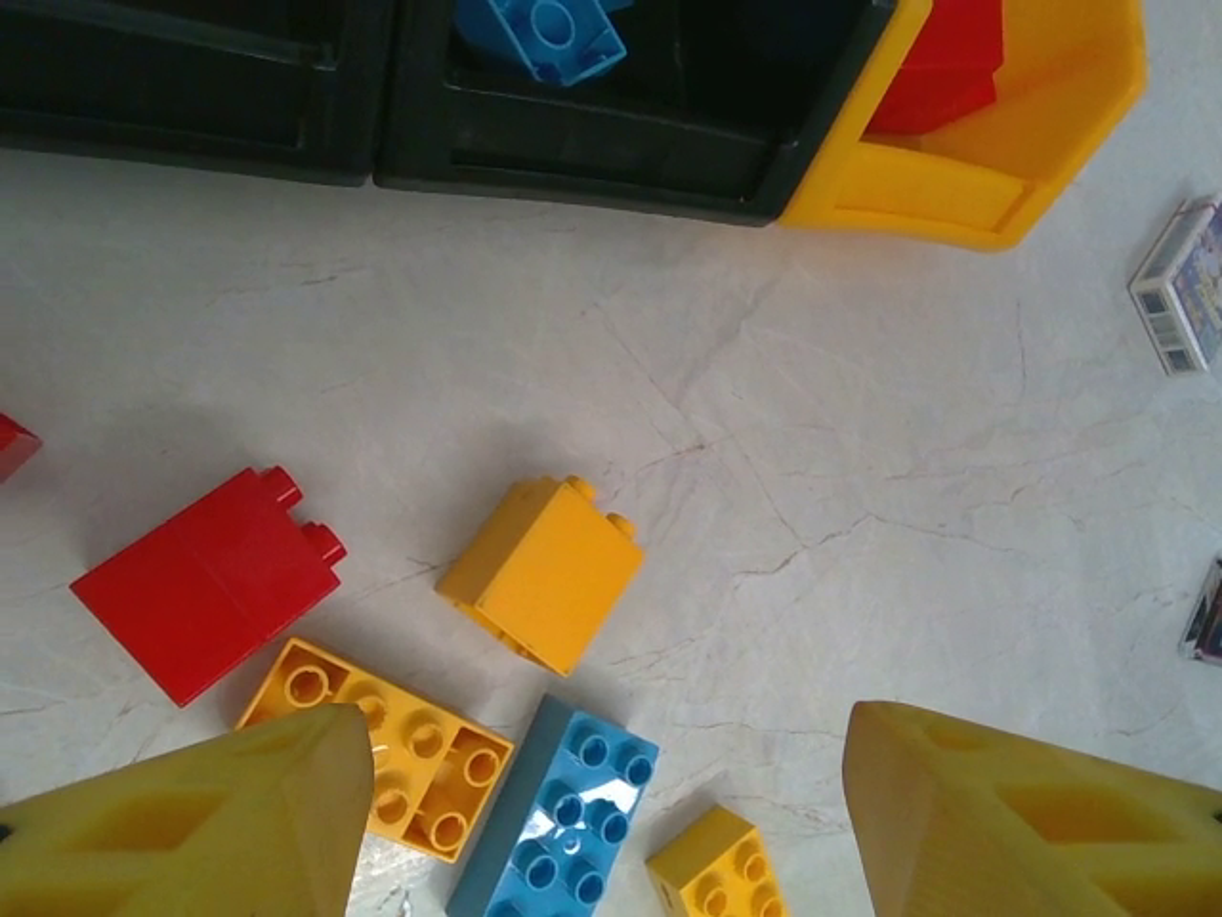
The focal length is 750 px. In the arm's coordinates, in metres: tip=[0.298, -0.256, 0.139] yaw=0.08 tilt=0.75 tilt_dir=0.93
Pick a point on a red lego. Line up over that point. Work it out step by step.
Red lego: pixel (207, 583)
Where the gripper would land: (367, 632)
Gap right in the picture ≈ -0.039 m
Gap up in the picture ≈ 0.016 m
Picture right, in the arm's axes = (cos(yaw), sin(yaw)) = (cos(0.08), sin(0.08)) = (0.997, 0.080)
Picture up, in the arm's axes = (-sin(yaw), cos(yaw)) = (-0.080, 0.997)
Move = gap right · picture right + gap up · picture up = -0.039 · (0.997, 0.080) + 0.016 · (-0.080, 0.997) = (-0.040, 0.013) m
Goal = tip + move = (0.298, -0.256) + (-0.040, 0.013) = (0.258, -0.243) m
Distance to move = √((-0.040)² + 0.013²) = 0.042 m
Lined up before moving (within 0.02 m)? 0.042 ≥ 0.02, so no
